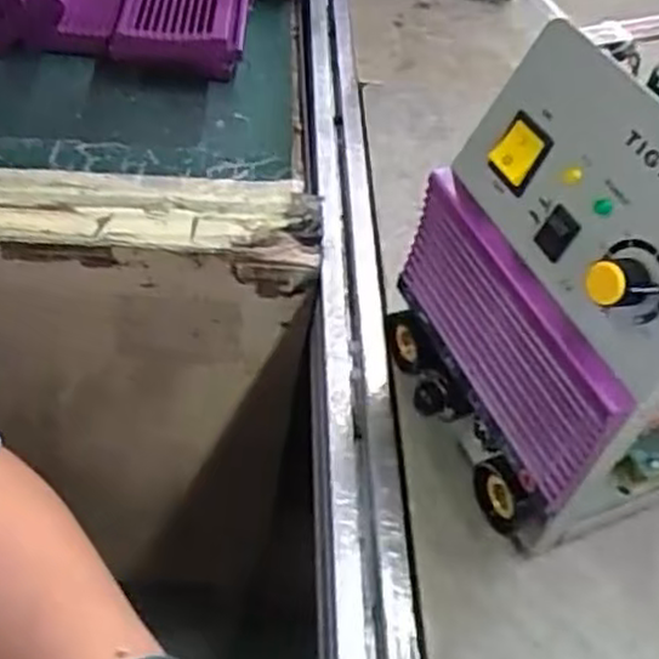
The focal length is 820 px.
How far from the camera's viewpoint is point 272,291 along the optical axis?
58.7 cm

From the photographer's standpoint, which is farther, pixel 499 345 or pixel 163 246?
pixel 163 246

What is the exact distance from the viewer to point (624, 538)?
18.48 inches

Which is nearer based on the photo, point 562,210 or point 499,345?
point 562,210

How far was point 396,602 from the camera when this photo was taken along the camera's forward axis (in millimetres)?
438

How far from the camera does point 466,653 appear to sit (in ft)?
1.377

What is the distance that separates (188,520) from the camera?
0.920 metres

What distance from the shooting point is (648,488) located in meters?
0.477

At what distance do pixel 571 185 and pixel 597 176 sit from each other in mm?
14

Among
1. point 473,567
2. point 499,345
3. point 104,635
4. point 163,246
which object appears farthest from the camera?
point 163,246

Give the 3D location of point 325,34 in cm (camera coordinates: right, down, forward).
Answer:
(-0.3, -27.9, 76.0)

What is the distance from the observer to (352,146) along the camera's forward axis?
671 mm

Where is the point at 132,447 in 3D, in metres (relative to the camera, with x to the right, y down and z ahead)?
(-0.176, 0.104, 0.740)

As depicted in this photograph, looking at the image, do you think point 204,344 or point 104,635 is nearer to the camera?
point 104,635

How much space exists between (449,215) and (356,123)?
1.033ft

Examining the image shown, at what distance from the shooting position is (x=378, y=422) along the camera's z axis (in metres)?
0.503

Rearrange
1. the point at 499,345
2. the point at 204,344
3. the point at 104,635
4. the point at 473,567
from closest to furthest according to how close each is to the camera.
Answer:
the point at 104,635, the point at 499,345, the point at 473,567, the point at 204,344

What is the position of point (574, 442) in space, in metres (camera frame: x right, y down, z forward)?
(0.106, 0.048, 0.370)

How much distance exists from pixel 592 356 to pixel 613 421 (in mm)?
27

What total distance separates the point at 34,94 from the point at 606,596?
0.537 metres

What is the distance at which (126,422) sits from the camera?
71.4 centimetres

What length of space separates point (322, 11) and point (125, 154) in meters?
0.293

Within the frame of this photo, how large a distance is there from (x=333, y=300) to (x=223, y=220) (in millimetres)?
93
